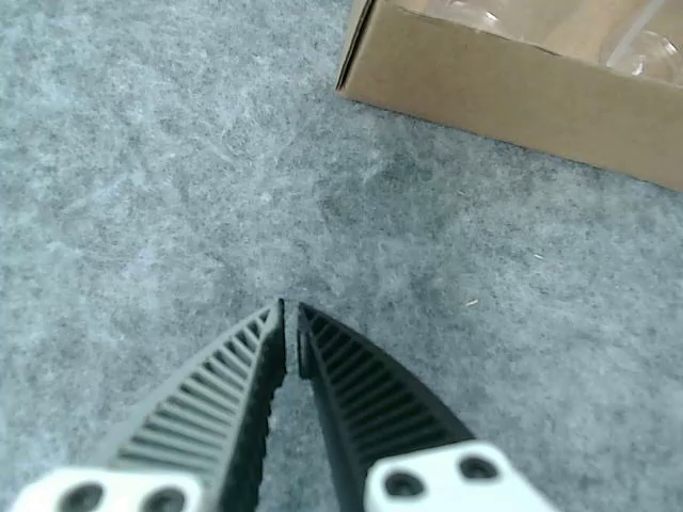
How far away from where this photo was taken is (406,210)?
0.183 meters

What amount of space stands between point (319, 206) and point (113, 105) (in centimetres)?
8.4

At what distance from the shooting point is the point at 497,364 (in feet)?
0.578

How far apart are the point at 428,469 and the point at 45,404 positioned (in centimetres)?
13.6

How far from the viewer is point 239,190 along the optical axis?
17.6 cm

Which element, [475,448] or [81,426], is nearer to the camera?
[475,448]

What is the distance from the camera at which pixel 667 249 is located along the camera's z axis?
195 millimetres

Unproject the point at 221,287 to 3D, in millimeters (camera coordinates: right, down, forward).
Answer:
(-41, 10, 169)

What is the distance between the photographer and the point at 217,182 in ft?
0.577

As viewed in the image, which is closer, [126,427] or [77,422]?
[126,427]

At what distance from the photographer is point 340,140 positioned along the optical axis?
186 millimetres

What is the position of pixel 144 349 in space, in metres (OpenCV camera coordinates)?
(-0.065, 0.030, 0.162)

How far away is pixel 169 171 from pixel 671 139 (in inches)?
7.43

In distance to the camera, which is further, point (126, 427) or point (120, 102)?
point (120, 102)

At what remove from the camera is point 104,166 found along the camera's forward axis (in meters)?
0.172

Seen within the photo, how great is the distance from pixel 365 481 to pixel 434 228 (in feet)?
0.396

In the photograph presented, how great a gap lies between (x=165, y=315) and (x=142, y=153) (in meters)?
0.060

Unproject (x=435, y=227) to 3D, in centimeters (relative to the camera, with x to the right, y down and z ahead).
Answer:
(3.7, -1.2, 18.4)

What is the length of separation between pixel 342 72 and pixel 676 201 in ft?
0.484

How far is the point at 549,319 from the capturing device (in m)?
0.182

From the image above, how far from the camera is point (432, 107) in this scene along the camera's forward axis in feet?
0.627
